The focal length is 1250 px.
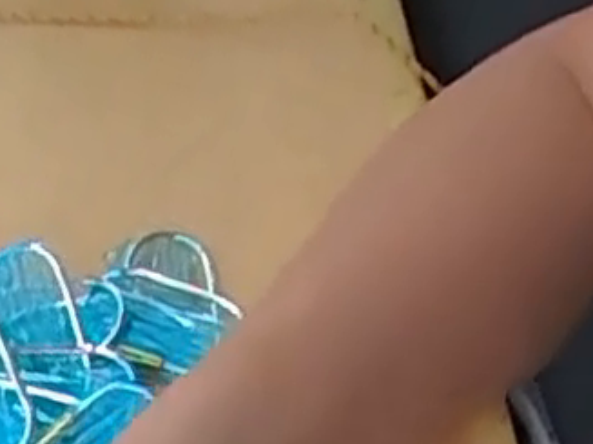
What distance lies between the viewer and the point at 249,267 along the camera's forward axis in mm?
627

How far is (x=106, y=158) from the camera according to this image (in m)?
0.575

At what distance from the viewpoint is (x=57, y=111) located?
55.2 cm

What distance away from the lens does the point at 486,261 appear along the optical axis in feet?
1.221

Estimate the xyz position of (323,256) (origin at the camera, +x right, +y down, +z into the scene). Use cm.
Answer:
(0.7, 1.0, 35.5)

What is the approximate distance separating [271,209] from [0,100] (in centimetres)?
13.7

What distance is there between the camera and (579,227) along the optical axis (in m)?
0.378

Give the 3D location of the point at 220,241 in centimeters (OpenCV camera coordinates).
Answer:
(-3.8, 1.0, 61.6)

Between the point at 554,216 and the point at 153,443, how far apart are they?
5.83 inches

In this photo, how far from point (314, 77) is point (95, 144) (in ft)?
0.376

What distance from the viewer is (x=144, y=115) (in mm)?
553

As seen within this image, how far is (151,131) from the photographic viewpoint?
0.562 metres

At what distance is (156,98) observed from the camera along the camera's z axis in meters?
0.543

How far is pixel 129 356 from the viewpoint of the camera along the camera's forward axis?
40.0cm

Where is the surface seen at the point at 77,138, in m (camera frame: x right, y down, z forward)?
(-0.100, -0.038, 0.565)
